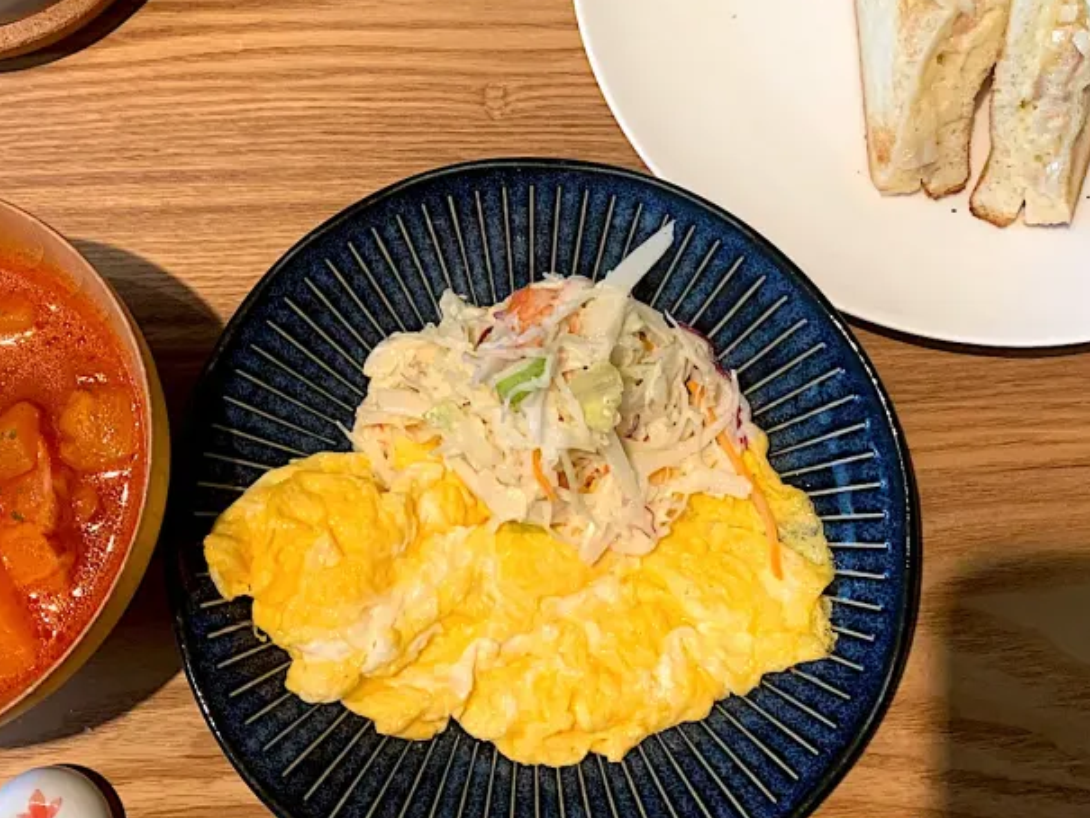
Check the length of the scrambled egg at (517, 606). 126 mm
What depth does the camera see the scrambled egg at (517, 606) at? 399 mm
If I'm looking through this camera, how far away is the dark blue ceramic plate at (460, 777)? 385 mm
